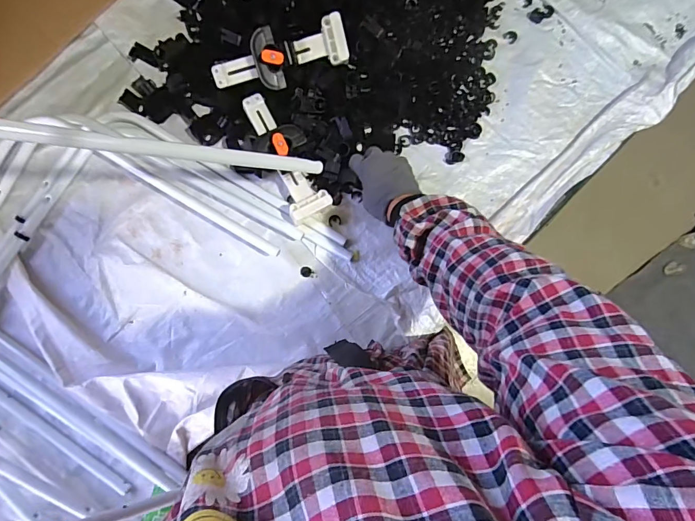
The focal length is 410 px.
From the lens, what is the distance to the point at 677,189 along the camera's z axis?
1.420 m

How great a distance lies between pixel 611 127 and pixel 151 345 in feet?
2.560

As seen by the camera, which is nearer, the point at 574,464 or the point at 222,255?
the point at 574,464

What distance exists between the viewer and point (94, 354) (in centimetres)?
59.1

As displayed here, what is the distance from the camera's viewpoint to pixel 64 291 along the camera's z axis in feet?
2.004

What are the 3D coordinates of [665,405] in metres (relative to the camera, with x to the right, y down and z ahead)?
(0.152, 0.070, 0.197)

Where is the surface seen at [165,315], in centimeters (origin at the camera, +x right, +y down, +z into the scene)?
(-28.3, 8.7, 61.3)

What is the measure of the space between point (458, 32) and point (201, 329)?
624 millimetres

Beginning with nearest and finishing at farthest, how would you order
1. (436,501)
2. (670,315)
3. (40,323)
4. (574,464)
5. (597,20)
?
(436,501) → (574,464) → (40,323) → (597,20) → (670,315)

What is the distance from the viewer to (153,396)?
1.840 ft

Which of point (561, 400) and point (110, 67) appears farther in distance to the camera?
point (110, 67)

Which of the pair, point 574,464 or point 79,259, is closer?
point 574,464

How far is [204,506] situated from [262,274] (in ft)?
1.452

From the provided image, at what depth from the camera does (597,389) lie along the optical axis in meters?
0.219

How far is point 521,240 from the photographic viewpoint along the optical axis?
604 millimetres

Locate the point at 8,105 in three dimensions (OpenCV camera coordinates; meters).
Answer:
(-0.550, -0.249, 0.648)

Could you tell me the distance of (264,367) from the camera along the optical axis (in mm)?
562

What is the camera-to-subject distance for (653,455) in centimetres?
16.8

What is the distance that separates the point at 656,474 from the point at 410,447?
9.9 centimetres

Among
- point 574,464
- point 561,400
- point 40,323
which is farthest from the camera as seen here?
point 40,323

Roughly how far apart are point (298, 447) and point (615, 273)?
151.6cm

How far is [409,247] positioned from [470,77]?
0.372 m

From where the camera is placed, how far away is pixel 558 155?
654 mm
